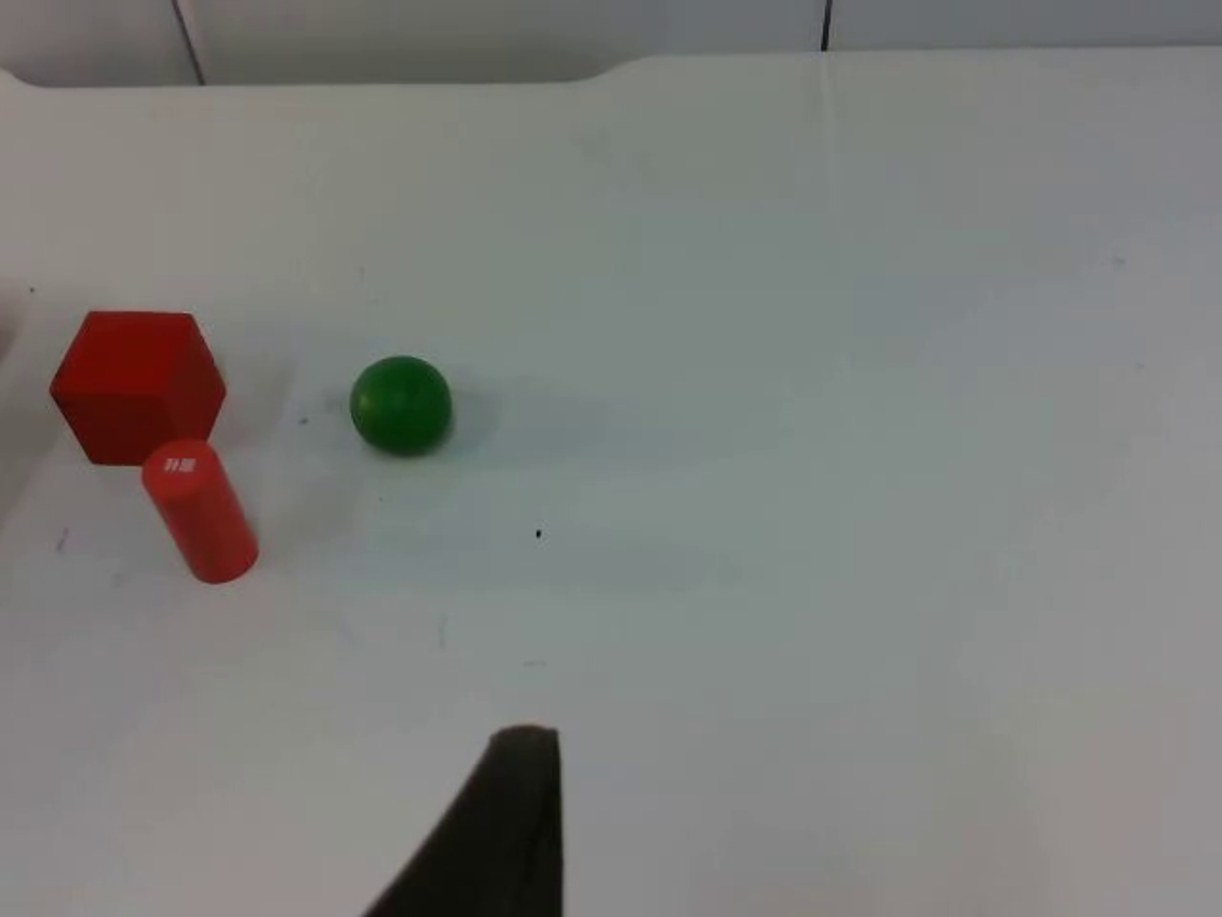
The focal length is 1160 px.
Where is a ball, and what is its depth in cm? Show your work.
Pixel: (401, 404)
Edges: (350, 406), (451, 406)
Apparent size = 451 - 350 = 101 px
True size: about 4.3 cm
Distance = focal length * true size / apparent size = 1160 * 4.3 / 101 = 49.4 cm
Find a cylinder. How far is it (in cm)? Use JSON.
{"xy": [199, 509], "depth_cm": 44.3}
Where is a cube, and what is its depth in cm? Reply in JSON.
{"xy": [138, 381], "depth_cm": 48.8}
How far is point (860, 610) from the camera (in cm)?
45.9
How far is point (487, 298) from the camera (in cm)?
58.8
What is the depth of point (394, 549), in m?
0.49
